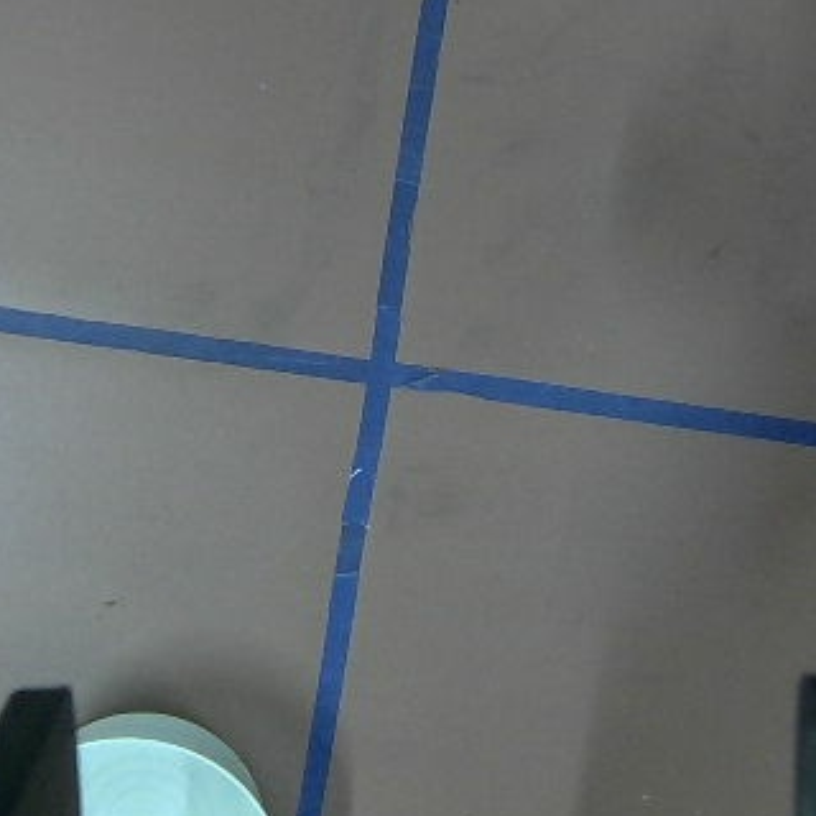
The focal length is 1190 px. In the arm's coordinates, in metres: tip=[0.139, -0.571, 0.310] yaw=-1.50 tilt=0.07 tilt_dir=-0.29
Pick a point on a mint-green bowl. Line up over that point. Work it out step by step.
Mint-green bowl: at (172, 801)
Where the gripper would land: (357, 386)
Error right in the picture ≈ -0.080 m
Error up in the picture ≈ -0.172 m
Picture right, in the arm's axes = (cos(yaw), sin(yaw)) = (cos(-1.50), sin(-1.50)) = (0.071, -0.997)
Picture up, in the arm's axes = (-sin(yaw), cos(yaw)) = (0.997, 0.071)
Move = error right × picture right + error up × picture up = -0.080 × (0.071, -0.997) + (-0.172) × (0.997, 0.071) = (-0.177, 0.068) m
New position = tip + move = (0.139, -0.571) + (-0.177, 0.068) = (-0.038, -0.503) m
Length of the move = √((-0.177)² + 0.068²) = 0.190 m
Already lined up (within 0.02 m)? 0.190 ≥ 0.02, so no
